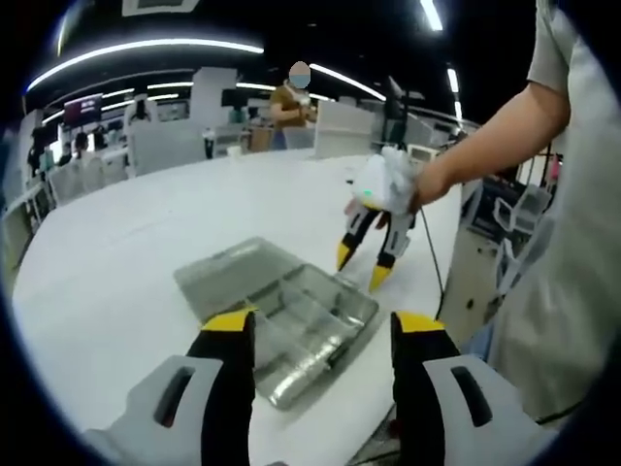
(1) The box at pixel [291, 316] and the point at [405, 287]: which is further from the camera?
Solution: The point at [405, 287].
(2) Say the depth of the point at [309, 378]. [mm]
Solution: 177 mm.
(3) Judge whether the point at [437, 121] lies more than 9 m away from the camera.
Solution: No.
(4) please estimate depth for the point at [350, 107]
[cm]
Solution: 126.9 cm.
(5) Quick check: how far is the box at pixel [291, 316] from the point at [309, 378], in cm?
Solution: 9.1 cm.
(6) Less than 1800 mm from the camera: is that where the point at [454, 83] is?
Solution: No.
